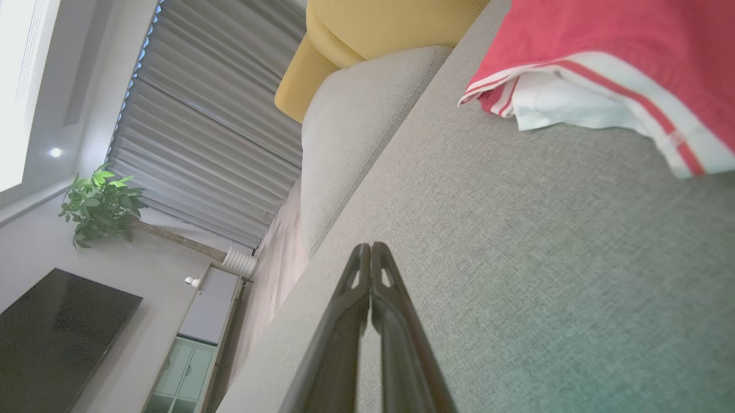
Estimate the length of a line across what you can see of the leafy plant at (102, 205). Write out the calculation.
Real span ≈ 76.6 cm
Edge pixels: (83, 247), (117, 177)
Span in pixels = √((117 - 83)² + (247 - 177)²) = 78 px
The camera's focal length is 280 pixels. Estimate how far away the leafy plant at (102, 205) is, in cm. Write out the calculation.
Distance = focal length × real span / span in pixels = 280 × 76.6 / 78 = 275.0 cm
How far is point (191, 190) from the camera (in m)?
3.600
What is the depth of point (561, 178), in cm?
14.7
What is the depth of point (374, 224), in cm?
29.4
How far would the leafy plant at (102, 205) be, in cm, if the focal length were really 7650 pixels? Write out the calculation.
Distance = focal length × real span / span in pixels = 7650 × 76.6 / 78 = 7512.7 cm
